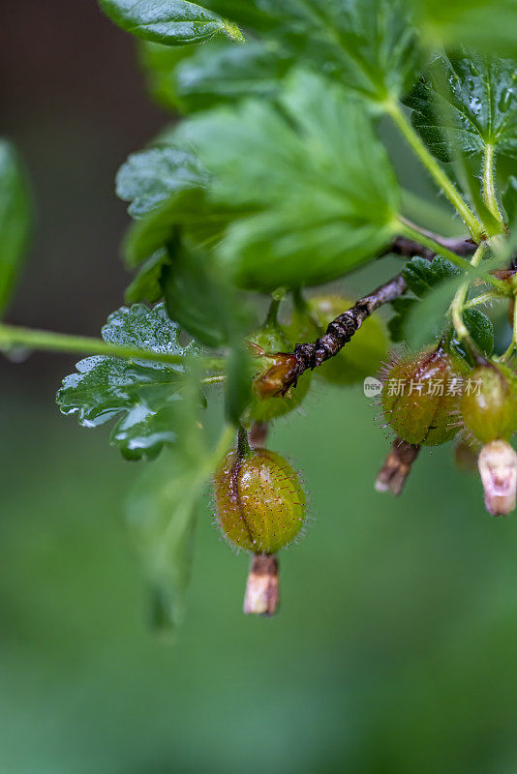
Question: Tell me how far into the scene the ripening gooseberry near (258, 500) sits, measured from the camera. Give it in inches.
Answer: About 6.1 in from the camera.

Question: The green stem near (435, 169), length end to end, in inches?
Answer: That's around 0.7 in.

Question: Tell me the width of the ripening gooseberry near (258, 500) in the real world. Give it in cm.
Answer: 1.2 cm wide.

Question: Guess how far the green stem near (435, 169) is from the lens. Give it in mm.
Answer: Roughly 137 mm.

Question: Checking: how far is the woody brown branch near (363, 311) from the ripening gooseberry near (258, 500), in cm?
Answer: Around 2.9 cm.

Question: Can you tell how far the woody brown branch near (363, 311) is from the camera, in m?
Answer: Its depth is about 0.159 m.

